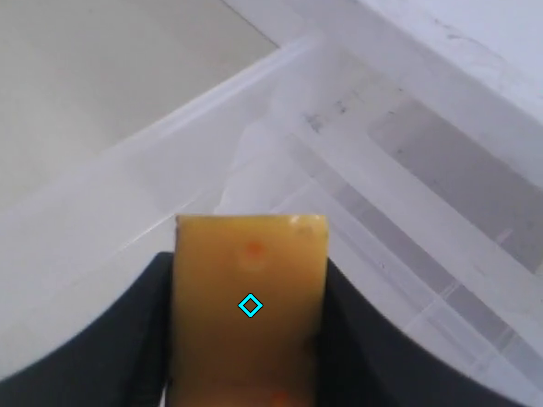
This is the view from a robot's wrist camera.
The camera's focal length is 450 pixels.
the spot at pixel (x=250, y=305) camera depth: 4.0 inches.
